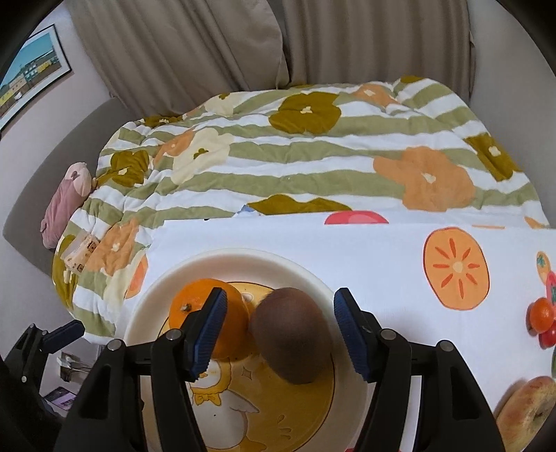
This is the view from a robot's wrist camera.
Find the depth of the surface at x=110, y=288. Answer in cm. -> 45.5 centimetres
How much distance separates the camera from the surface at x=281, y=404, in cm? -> 12.0 centimetres
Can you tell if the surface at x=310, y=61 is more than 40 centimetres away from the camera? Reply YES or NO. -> YES
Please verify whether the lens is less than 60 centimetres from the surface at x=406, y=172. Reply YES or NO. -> YES
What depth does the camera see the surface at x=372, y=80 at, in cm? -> 80.7 centimetres
